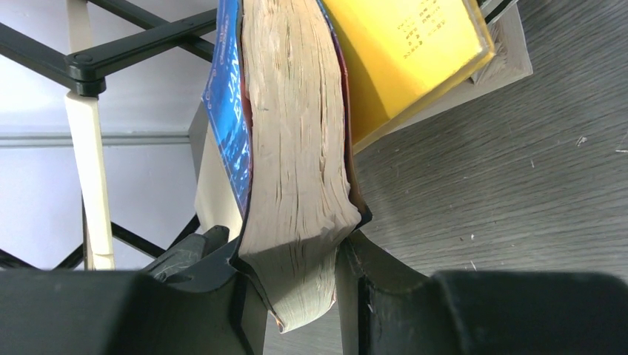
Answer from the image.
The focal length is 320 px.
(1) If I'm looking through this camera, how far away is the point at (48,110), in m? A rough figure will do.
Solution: 0.70m
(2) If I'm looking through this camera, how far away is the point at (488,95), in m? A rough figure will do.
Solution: 0.20m
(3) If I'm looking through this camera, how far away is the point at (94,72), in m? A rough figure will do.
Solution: 0.25m
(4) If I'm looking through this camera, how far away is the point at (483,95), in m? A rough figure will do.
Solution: 0.21m
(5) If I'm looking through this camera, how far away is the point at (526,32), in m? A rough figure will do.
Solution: 0.18m
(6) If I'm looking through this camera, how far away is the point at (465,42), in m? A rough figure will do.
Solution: 0.11m
